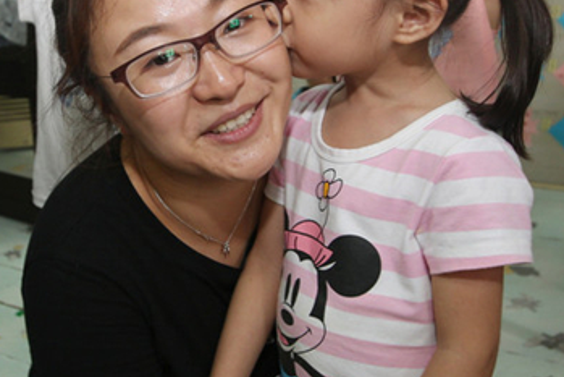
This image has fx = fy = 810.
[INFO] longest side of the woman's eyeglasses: 12.2cm
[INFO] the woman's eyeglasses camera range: 55.6cm
